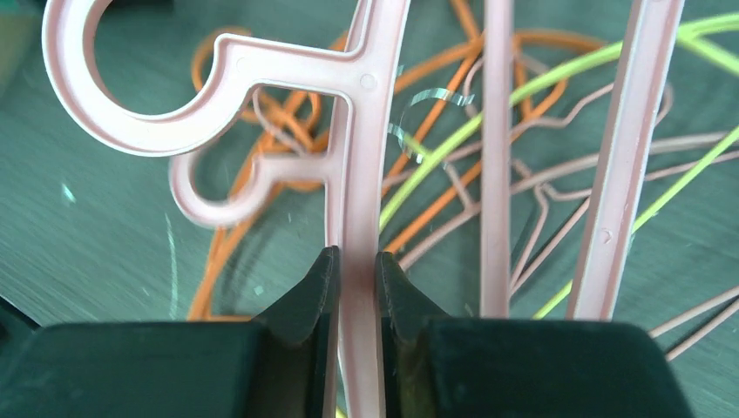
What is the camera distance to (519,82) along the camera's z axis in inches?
10.41

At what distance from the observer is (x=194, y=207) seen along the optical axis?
266 millimetres

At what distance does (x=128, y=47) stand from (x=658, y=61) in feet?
1.245

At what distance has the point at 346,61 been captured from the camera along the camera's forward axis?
0.132 metres

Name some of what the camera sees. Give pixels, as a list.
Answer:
- thick pink hanger (357, 173)

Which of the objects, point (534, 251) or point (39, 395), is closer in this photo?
point (39, 395)

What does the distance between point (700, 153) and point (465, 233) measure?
0.161 m

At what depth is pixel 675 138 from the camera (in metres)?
0.248

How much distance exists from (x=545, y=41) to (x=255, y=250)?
26.1cm

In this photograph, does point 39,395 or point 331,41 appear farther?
point 331,41

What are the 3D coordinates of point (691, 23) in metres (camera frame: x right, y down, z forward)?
(0.213, -0.124, 0.244)

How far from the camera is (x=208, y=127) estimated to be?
0.135 m

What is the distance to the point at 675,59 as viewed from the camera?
0.256 meters

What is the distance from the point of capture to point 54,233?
309 mm

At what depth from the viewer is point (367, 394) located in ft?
0.459

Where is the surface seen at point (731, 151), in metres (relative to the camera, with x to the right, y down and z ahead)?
(0.238, -0.041, 0.243)

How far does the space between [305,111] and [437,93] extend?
0.099 meters

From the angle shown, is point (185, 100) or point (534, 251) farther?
point (185, 100)
